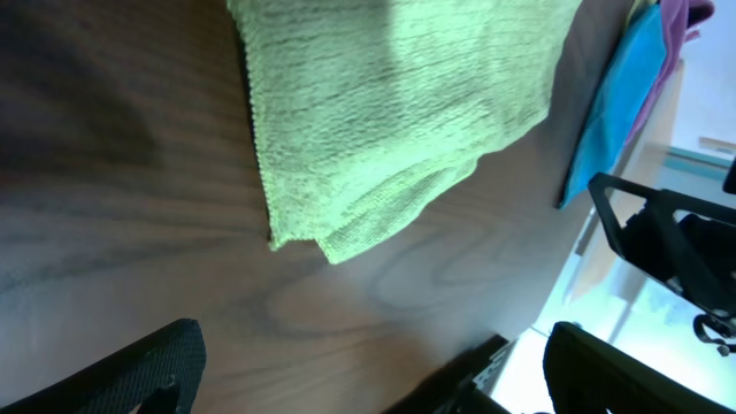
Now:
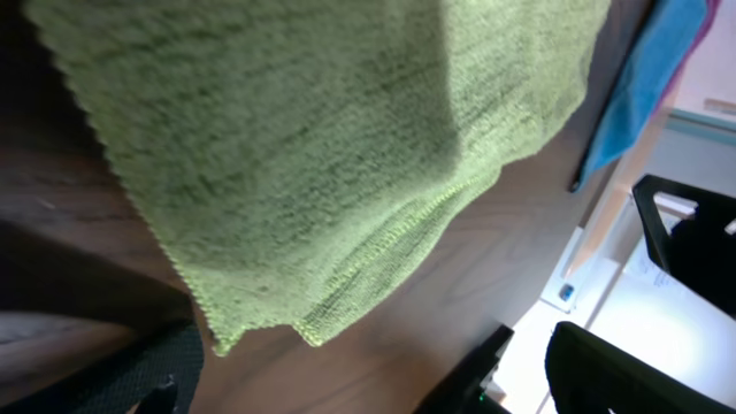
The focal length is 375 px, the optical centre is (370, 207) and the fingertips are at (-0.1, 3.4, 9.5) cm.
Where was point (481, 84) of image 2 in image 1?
[447, 88]
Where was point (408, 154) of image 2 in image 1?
[395, 121]
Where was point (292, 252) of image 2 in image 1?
[326, 166]
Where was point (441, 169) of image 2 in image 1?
[417, 136]
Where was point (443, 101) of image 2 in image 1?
[419, 94]
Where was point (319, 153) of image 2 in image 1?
[343, 110]
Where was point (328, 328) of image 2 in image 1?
[342, 250]
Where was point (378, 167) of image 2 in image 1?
[377, 126]
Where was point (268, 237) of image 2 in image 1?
[314, 152]
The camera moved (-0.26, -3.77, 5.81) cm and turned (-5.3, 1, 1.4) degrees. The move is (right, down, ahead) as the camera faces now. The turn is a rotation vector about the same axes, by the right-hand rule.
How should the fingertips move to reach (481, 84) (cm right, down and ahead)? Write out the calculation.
Match in image 1: (447, 88)
Lens distortion: small
With the camera's turn undone = (447, 88) rotated by (5.3, -1, -1.4) degrees = (439, 47)
Parallax in x = 439 − 481 = -42 px
Pixels from centre = 439 − 370 = 69 px
Depth = (focal length × move right − pixels from centre × move ahead) / parallax = (375 × (-0.26) − 69 × 5.81) / (-42) = (-97.5 − 400.89) / (-42) = -498.39 / (-42) = 11.9 cm
Right of the camera = (x − centre x) × depth / focal length = (481 − 370) × 11.9 / 375 = 3.5 cm
Down from the camera = (y − centre y) × depth / focal length = (84 − 207) × 11.9 / 375 = -3.9 cm
Offset = (right, down, depth) − fingertips = (3.5, -3.9, 11.9) − (-0.1, 3.4, 9.5) = (3.6, -7.3, 2.4) cm
Would the fingertips close on that exact spot? no
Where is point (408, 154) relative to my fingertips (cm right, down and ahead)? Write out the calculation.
Match in image 1: (395, 121)
Lens distortion: small
With the camera's turn undone = (395, 121) rotated by (5.3, -1, -1.4) degrees = (386, 83)
Parallax in y = 83 − 154 = -71 px
Pixels from centre = 83 − 207 = -124 px
Depth = (focal length × move down − pixels from centre × move ahead) / parallax = (375 × (-3.77) − (-124) × 5.81) / (-71) = (-1413.75 − (-720.44)) / (-71) = -693.31 / (-71) = 9.8 cm
Right of the camera = (x − centre x) × depth / focal length = (408 − 370) × 9.8 / 375 = 1.0 cm
Down from the camera = (y − centre y) × depth / focal length = (154 − 207) × 9.8 / 375 = -1.4 cm
Offset = (right, down, depth) − fingertips = (1.0, -1.4, 9.8) − (-0.1, 3.4, 9.5) = (1.1, -4.8, 0.3) cm
Would the fingertips close on that exact spot? no
